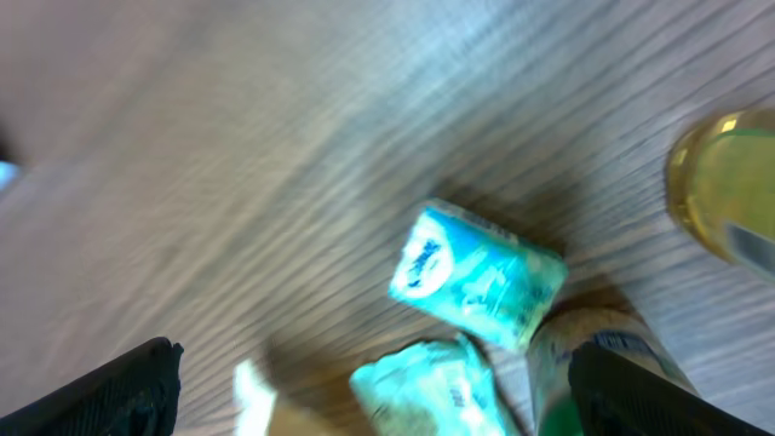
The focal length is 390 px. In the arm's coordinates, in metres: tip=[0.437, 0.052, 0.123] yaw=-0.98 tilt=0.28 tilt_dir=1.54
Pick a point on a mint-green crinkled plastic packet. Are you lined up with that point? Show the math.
Mint-green crinkled plastic packet: pixel (426, 394)
Where the gripper would land: (433, 235)
Gap right in the image ≈ -0.001 m
Gap up in the image ≈ -0.095 m
Image right, in the arm's axes = (cos(yaw), sin(yaw)) = (cos(-0.98), sin(-0.98)) = (0.557, -0.830)
Image up, in the arm's axes = (-sin(yaw), cos(yaw)) = (0.830, 0.557)
Move = gap right * image right + gap up * image up = -0.001 * (0.557, -0.830) + (-0.095) * (0.830, 0.557) = (-0.079, -0.052) m
Target = tip + move = (0.437, 0.052) + (-0.079, -0.052) = (0.358, 0.000) m
Length of the move = sqrt((-0.079)^2 + (-0.052)^2) = 0.095 m
Lined up (within 0.02 m)? 0.095 >= 0.02, so no
